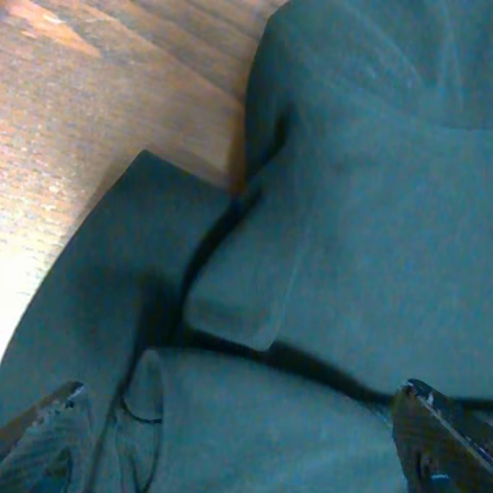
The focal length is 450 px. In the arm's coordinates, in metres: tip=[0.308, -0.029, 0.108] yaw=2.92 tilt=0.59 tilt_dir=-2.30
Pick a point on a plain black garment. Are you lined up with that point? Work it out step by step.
Plain black garment: pixel (440, 248)
Where the gripper would land: (163, 333)
Offset right in the image ≈ 0.157 m
Offset up in the image ≈ 0.042 m
Image right, in the arm's axes = (cos(yaw), sin(yaw)) = (cos(2.92), sin(2.92)) = (-0.976, 0.220)
Image up, in the arm's axes = (-sin(yaw), cos(yaw)) = (-0.220, -0.976)
Move = offset right × image right + offset up × image up = 0.157 × (-0.976, 0.220) + 0.042 × (-0.220, -0.976) = (-0.162, -0.006) m
Goal = tip + move = (0.308, -0.029) + (-0.162, -0.006) = (0.146, -0.035) m
Distance to move = √((-0.162)² + (-0.006)²) = 0.162 m
Lined up (within 0.02 m)? 0.162 ≥ 0.02, so no
